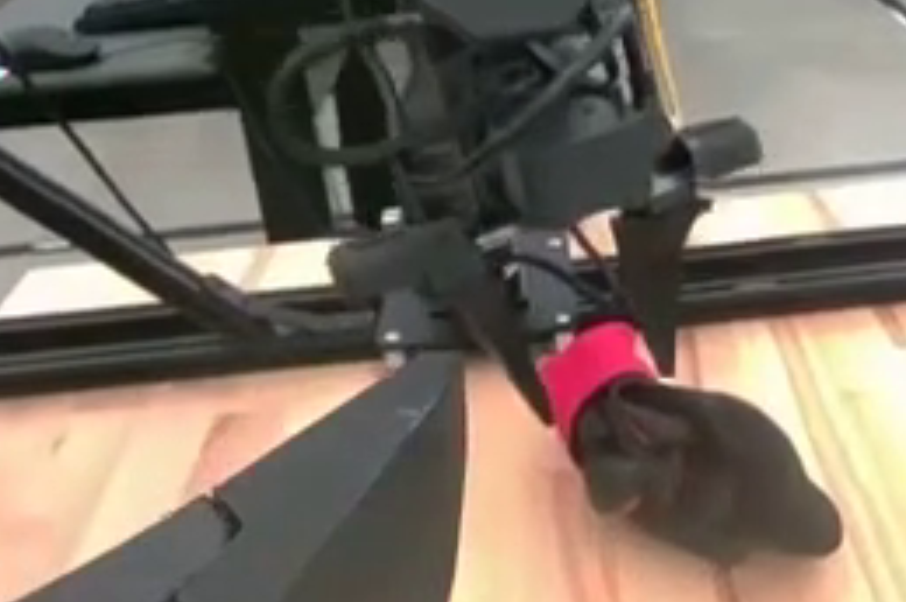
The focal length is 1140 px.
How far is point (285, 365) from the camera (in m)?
0.728
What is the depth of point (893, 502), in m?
0.571
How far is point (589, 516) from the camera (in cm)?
57.9
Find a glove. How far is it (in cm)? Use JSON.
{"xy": [673, 453], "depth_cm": 54.7}
